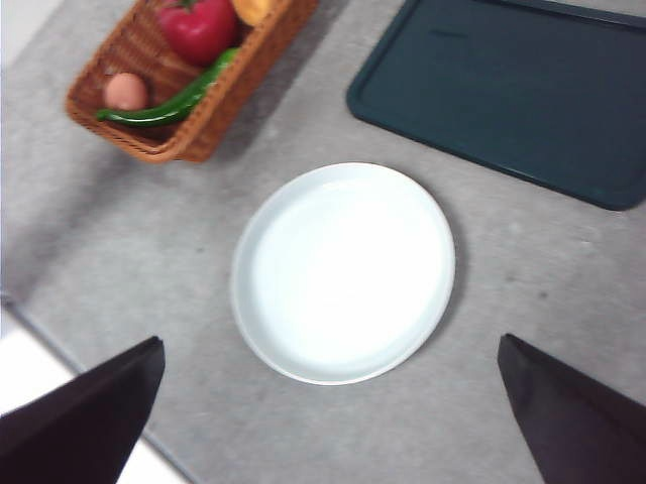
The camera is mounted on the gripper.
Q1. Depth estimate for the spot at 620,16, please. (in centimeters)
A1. Around 38.1 cm.

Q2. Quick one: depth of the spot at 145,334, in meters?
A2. It's roughly 0.431 m from the lens.

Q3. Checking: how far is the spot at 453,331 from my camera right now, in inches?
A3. Close to 13.4 in.

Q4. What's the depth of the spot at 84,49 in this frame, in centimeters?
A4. 63.6 cm, roughly.

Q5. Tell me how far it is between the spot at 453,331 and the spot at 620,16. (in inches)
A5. About 11.8 in.

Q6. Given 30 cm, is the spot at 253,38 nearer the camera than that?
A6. Nope.

